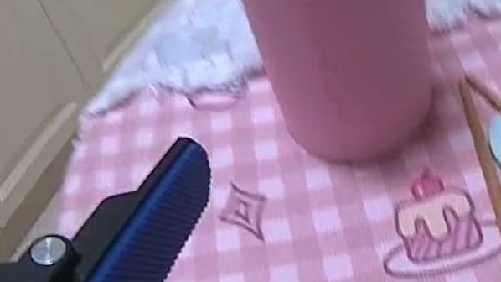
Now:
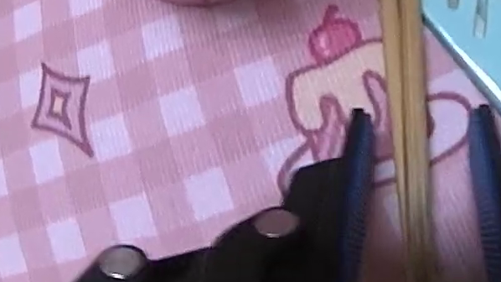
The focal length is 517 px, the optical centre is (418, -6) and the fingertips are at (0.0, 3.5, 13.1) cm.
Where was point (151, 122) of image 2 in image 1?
[305, 224]
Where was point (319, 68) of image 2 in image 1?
[416, 203]
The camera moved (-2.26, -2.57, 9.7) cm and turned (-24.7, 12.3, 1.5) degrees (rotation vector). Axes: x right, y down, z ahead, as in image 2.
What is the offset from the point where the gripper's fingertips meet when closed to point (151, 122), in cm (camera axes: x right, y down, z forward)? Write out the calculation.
In image 1: (305, 224)
Lens distortion: too large to triangulate
Depth by eye ≈ 12.9 cm
Right of the camera ≈ -7.6 cm
Down from the camera ≈ 3.6 cm
From the fingertips = (right, down, depth) - fingertips = (-7.6, 3.6, 12.9) - (0.0, 3.5, 13.1) = (-7.6, 0.1, -0.2) cm
If I closed now, would that point be between the fingertips? no
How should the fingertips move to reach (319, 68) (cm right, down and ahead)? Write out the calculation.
In image 1: (416, 203)
Lens distortion: too large to triangulate
Depth by eye ≈ 14.2 cm
Right of the camera = (x - centre x) × depth / focal length = (319 - 418) × 14.2 / 517 = -2.7 cm
Down from the camera = (y - centre y) × depth / focal length = (68 - (-6)) × 14.2 / 517 = 2.0 cm
From the fingertips = (right, down, depth) - fingertips = (-2.7, 2.0, 14.2) - (0.0, 3.5, 13.1) = (-2.7, -1.5, 1.1) cm
If I closed now, would that point be between the fingertips? no
